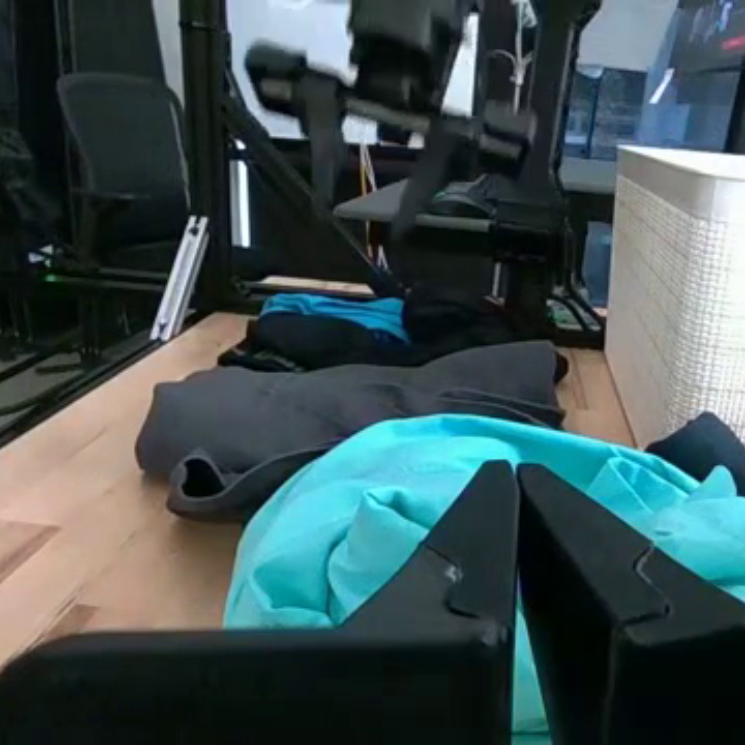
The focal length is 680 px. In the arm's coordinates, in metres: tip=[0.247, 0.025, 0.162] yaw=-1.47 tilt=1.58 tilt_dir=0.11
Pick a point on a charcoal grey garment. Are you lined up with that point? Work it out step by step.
Charcoal grey garment: at (239, 425)
Going straight down, the gripper lands: below the picture
Gap right in the picture ≈ -0.138 m
Gap up in the picture ≈ 0.286 m
Picture right, in the arm's axes = (cos(yaw), sin(yaw)) = (cos(-1.47), sin(-1.47)) = (0.101, -0.995)
Picture up, in the arm's axes = (-sin(yaw), cos(yaw)) = (0.995, 0.101)
Move = gap right × picture right + gap up × picture up = -0.138 × (0.101, -0.995) + 0.286 × (0.995, 0.101) = (0.271, 0.166) m
New position = tip + move = (0.247, 0.025) + (0.271, 0.166) = (0.518, 0.191) m
Length of the move = √(0.271² + 0.166²) = 0.318 m
Lined up (within 0.02 m)? 0.318 ≥ 0.02, so no
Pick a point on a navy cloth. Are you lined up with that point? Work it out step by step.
Navy cloth: at (704, 445)
Going straight down, the gripper lands: below the picture
Gap right in the picture ≈ 0.134 m
Gap up in the picture ≈ 0.242 m
Picture right, in the arm's axes = (cos(yaw), sin(yaw)) = (cos(-1.47), sin(-1.47)) = (0.101, -0.995)
Picture up, in the arm's axes = (-sin(yaw), cos(yaw)) = (0.995, 0.101)
Move = gap right × picture right + gap up × picture up = 0.134 × (0.101, -0.995) + 0.242 × (0.995, 0.101) = (0.254, -0.109) m
New position = tip + move = (0.247, 0.025) + (0.254, -0.109) = (0.501, -0.084) m
Length of the move = √(0.254² + (-0.109)²) = 0.276 m
Lined up (within 0.02 m)? 0.276 ≥ 0.02, so no
